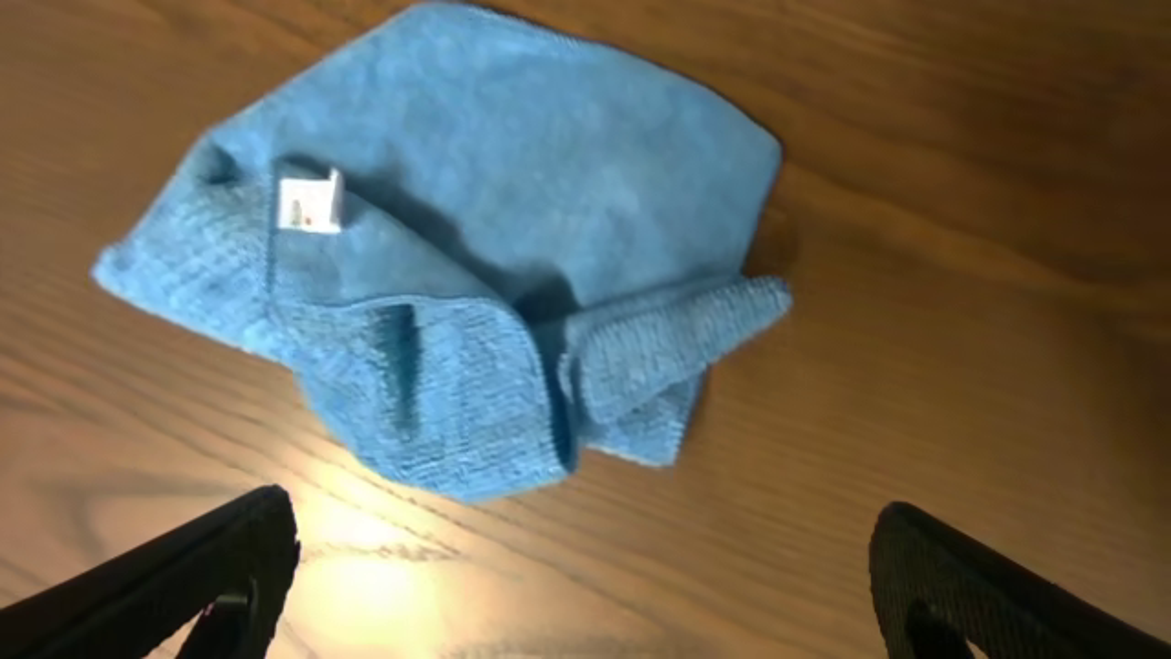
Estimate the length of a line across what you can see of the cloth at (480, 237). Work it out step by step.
Physical size ≈ 22.2 cm
Endpoints: (269, 95), (701, 387)
Size in the image = sqrt((701 - 269)^2 + (387 - 95)^2) = 521 px
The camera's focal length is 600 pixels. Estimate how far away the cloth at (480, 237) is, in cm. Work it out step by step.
Depth = focal length * physical size / size in the image = 600 * 22.2 / 521 = 25.6 cm
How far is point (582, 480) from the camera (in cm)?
25.1
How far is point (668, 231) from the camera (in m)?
0.247
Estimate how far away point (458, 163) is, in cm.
25.4
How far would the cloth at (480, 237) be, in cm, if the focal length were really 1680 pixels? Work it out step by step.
Depth = focal length * physical size / size in the image = 1680 * 22.2 / 521 = 71.6 cm
